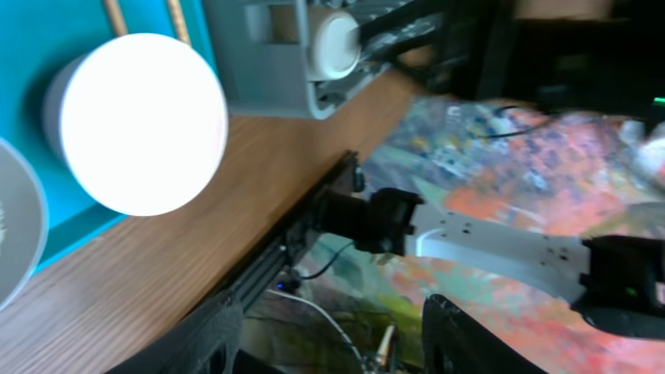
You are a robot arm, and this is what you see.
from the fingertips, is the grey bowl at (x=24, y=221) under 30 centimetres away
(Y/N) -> Y.
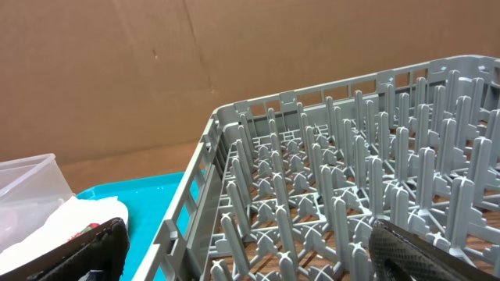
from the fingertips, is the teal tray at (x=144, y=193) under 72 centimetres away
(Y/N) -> Y.
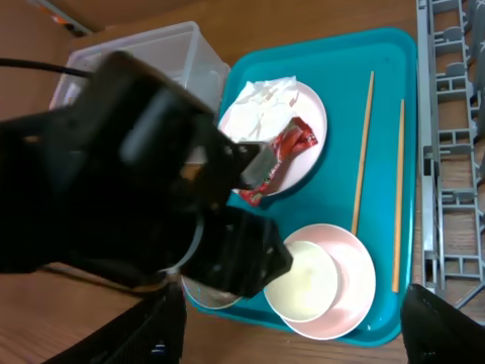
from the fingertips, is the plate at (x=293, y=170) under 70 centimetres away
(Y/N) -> Y.
